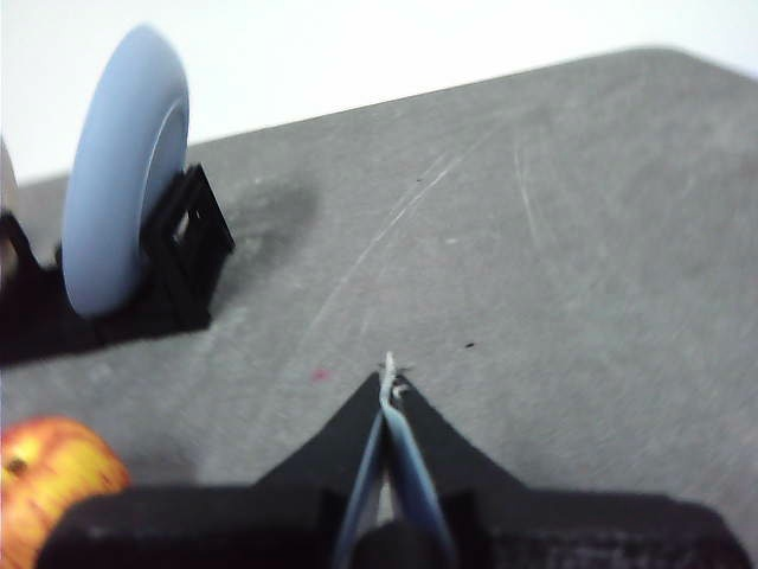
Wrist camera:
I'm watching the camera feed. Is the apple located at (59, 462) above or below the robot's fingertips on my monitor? In the image, the apple located at (59, 462) is below the robot's fingertips.
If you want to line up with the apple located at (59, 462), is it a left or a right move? The answer is left.
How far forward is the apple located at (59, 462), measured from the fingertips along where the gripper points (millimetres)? 58 mm forward.
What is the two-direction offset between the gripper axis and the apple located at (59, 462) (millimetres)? Shift 130 mm left and 71 mm down.
